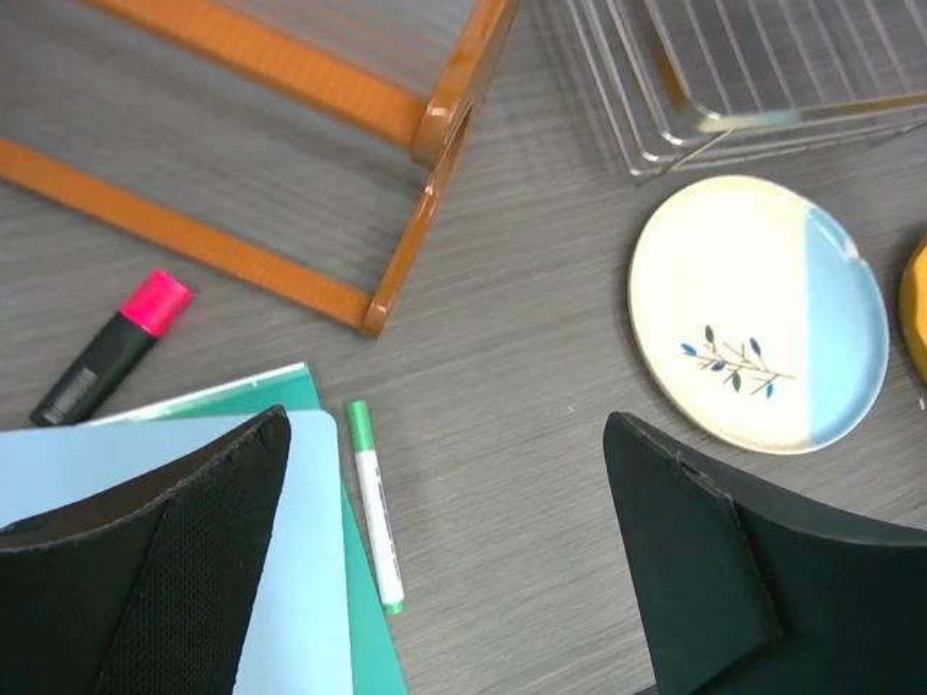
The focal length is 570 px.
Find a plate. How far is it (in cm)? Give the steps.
Position in the image: (761, 322)
Opposite edges: (682, 190), (833, 440)
Span in pixels = sqrt((833 - 682)^2 + (440 - 190)^2) = 292 px
Actual span: about 20.6 cm
Distance = focal length * actual span / span in pixels = 570 * 20.6 / 292 = 40.2 cm
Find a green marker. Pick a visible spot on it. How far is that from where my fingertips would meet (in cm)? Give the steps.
Where the fingertips would meet: at (452, 420), depth: about 14.9 cm
Green marker: at (358, 416), depth: about 33.6 cm
Ahead = object depth - fingertip depth = 33.6 - 14.9 = 18.7 cm
Right of the fingertips: about -5.9 cm
Down from the fingertips: about 2.1 cm
Straight-line distance = sqrt(ahead^2 + right^2 + down^2) = sqrt(18.7^2 + (-5.9)^2 + 2.1^2) = 19.7 cm
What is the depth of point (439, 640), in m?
0.32
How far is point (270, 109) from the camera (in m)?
0.38
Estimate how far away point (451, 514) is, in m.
0.34
